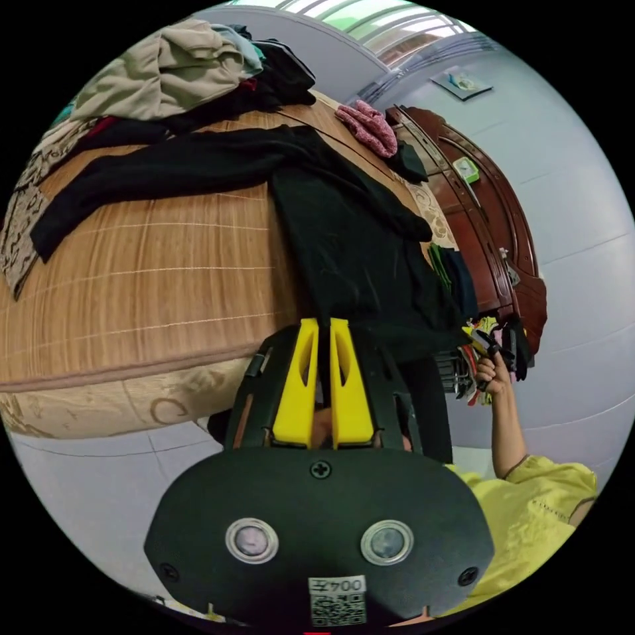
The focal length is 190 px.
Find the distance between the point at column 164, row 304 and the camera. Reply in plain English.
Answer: The point at column 164, row 304 has a depth from the camera of 18.3cm.
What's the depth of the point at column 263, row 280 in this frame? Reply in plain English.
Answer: Looking through the camera, the point at column 263, row 280 is about 27.5cm away.
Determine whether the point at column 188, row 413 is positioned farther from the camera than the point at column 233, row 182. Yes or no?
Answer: No
